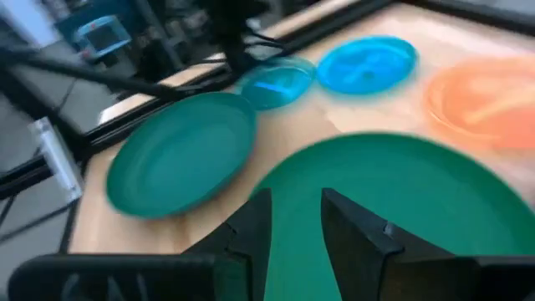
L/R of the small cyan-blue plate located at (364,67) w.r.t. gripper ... right
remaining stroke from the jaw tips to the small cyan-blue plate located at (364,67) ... 37.0 centimeters
